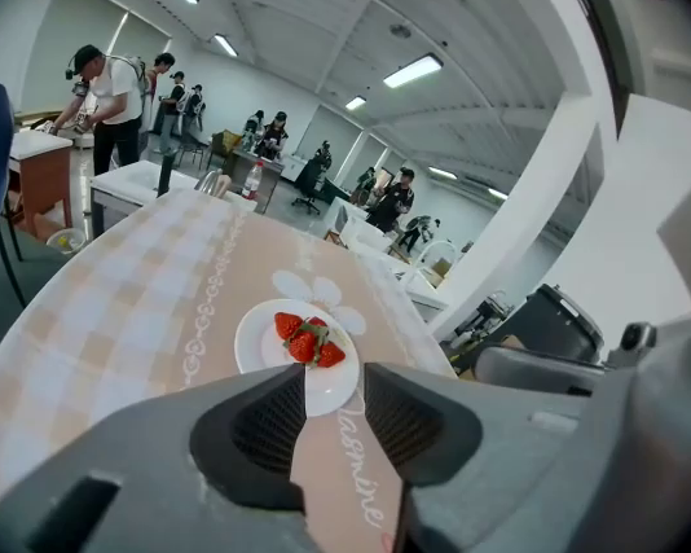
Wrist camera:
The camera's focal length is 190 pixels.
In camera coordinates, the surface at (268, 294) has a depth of 10.7 in.
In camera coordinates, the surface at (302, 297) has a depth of 12.1 in.
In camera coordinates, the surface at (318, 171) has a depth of 142.5 in.
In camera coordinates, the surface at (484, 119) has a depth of 77.3 in.
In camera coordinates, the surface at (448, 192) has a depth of 193.6 in.
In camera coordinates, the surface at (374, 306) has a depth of 15.9 in.
